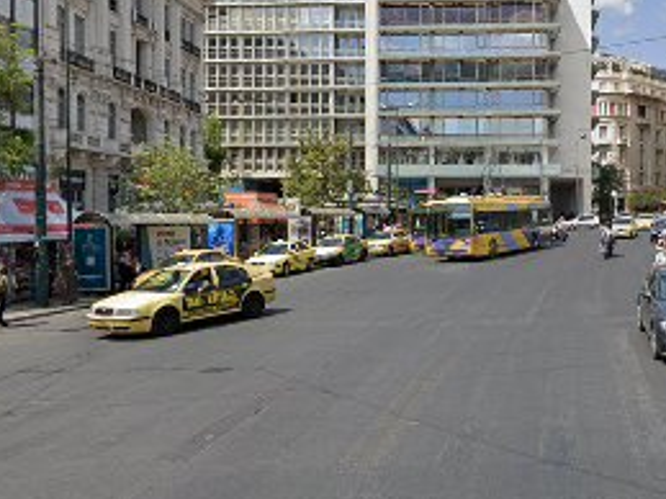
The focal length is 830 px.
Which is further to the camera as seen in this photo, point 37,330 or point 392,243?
point 392,243

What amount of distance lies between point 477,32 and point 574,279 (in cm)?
5690

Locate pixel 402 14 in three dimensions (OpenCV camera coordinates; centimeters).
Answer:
(689, -2271, 7938)

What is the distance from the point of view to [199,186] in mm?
41930

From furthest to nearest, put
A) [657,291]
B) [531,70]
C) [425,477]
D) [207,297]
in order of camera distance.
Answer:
[531,70] > [207,297] > [657,291] > [425,477]

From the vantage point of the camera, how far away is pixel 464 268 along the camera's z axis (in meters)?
31.6

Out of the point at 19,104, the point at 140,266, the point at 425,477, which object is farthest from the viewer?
the point at 140,266

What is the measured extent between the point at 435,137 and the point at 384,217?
14031 mm

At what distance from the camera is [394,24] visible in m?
79.5

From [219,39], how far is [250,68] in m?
3.83

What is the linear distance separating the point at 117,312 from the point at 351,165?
209 ft

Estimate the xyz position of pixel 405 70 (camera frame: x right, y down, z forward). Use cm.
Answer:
(714, -1724, 7942)

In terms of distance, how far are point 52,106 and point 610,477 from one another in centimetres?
3838

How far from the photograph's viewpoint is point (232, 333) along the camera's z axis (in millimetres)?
16635

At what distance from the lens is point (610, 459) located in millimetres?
6742

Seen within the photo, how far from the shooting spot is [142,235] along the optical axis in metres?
31.2

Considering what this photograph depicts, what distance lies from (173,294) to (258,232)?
85.1 feet

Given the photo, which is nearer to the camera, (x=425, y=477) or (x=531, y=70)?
(x=425, y=477)

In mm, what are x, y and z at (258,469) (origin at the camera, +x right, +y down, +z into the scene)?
(-582, 1836, 7199)

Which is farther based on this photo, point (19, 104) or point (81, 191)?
point (81, 191)

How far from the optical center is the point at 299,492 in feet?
21.3

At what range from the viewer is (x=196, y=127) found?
57689 mm

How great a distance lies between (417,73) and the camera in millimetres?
79211
